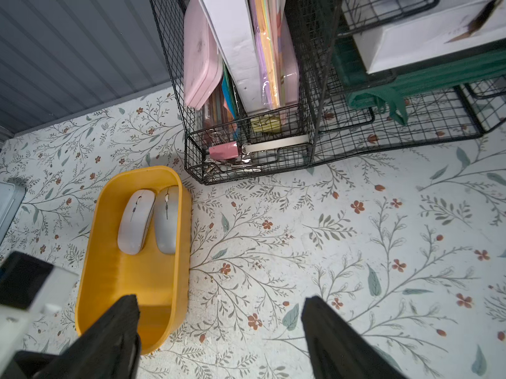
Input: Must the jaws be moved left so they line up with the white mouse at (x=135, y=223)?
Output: Yes
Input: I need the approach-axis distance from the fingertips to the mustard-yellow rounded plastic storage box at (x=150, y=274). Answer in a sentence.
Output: Depth-wise, along the approach, the mustard-yellow rounded plastic storage box at (x=150, y=274) lies in front of the fingers by 202 millimetres.
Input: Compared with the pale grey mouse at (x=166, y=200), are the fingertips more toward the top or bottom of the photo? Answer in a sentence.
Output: The fingertips are nearer the bottom of the photo than the pale grey mouse at (x=166, y=200).
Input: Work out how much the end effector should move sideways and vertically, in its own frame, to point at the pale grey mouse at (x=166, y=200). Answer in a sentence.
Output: It's 99 millimetres to the left and 101 millimetres down in the gripper's frame.
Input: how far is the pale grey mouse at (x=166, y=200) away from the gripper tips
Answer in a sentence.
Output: The gap from the gripper tips to the pale grey mouse at (x=166, y=200) is around 295 millimetres.
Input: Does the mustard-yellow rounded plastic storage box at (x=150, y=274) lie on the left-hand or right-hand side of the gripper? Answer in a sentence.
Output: To bring the tool in line with the mustard-yellow rounded plastic storage box at (x=150, y=274), nudge it left.
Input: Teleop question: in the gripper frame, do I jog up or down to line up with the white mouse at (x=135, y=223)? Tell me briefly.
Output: It's down.
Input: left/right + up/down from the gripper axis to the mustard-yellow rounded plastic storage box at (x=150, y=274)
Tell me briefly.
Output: It's 127 millimetres to the left and 205 millimetres down.
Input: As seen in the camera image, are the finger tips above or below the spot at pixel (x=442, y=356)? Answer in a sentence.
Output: In the camera image, the finger tips are above the spot at pixel (x=442, y=356).
